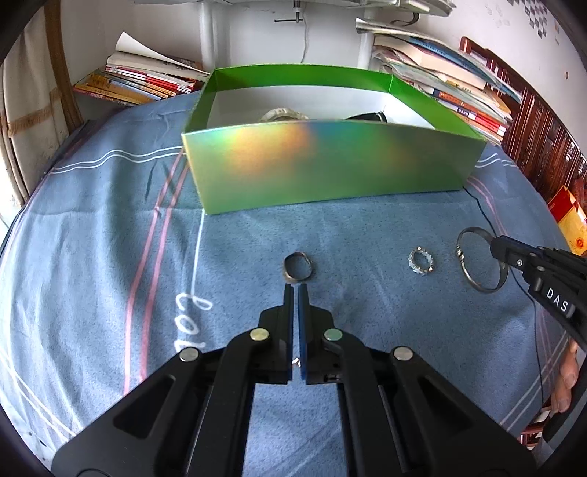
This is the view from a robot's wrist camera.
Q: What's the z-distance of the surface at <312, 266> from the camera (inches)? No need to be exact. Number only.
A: 6
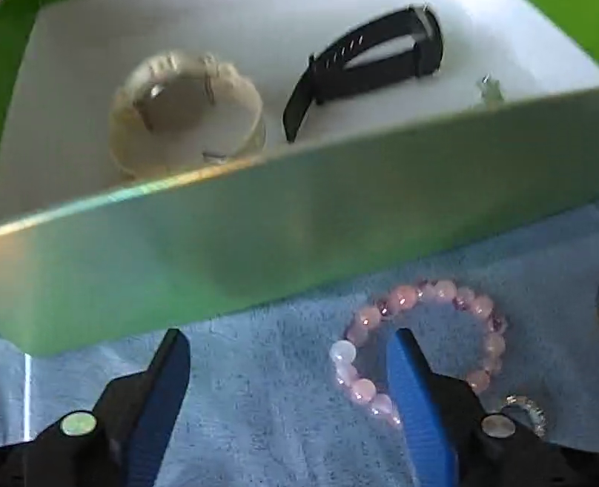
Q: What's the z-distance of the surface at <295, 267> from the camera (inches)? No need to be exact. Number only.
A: 6
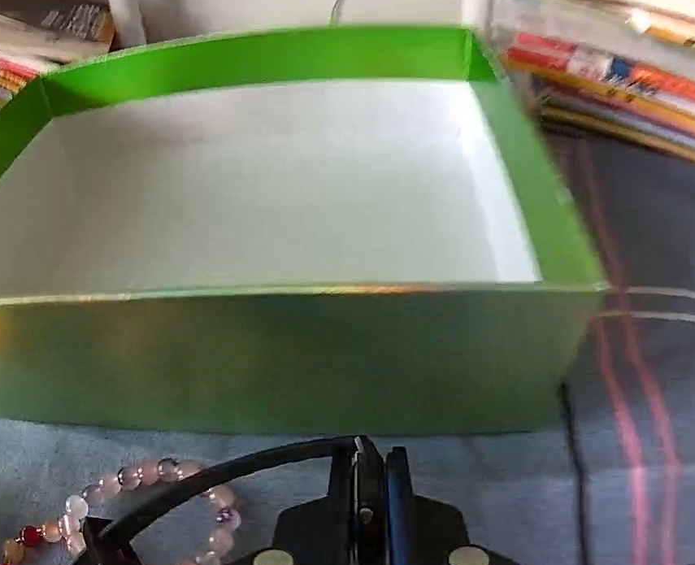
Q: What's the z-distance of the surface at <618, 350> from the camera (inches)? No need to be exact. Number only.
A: 7
